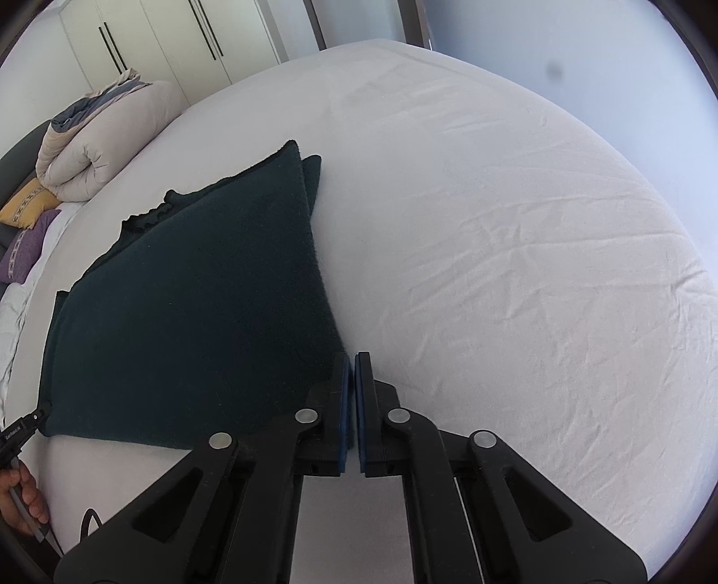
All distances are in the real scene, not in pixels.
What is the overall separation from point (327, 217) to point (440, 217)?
98mm

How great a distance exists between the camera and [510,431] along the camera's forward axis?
0.115 meters

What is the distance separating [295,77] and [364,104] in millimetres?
566

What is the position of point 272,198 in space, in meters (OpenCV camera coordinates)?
(-0.077, -0.091, 0.248)

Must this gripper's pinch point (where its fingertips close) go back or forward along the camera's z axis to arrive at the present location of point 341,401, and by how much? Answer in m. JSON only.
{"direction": "back", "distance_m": 0.040}

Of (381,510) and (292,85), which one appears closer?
(381,510)

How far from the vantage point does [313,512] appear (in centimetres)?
11.9

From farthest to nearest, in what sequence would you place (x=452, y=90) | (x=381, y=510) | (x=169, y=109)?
(x=169, y=109) > (x=452, y=90) > (x=381, y=510)

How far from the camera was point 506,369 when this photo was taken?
133 millimetres

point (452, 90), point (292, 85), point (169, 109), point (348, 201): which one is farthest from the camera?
point (169, 109)

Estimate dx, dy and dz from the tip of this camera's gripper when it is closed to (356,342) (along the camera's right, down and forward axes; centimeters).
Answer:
(0.1, -0.7, 3.9)

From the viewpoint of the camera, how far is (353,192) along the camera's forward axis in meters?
0.250

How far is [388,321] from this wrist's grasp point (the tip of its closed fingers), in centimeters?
5.0

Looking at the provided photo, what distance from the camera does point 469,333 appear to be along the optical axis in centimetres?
15.0

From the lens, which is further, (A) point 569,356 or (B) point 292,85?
(B) point 292,85

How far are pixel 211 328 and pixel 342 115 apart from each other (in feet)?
1.241

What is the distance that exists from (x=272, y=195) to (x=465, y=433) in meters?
0.250

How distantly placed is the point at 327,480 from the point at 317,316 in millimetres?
103

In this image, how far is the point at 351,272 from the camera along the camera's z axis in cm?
19.9

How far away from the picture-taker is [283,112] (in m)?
0.485

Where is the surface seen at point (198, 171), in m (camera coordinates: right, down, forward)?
(-0.298, -0.237, 0.440)

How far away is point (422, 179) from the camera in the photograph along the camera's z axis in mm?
234

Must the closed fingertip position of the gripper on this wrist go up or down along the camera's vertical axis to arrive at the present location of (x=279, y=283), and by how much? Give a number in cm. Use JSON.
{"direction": "up", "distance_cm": 4.4}

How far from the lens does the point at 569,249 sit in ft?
0.508

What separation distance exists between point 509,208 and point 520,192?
25mm

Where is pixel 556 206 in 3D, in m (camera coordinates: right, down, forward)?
(0.168, -0.072, 0.176)
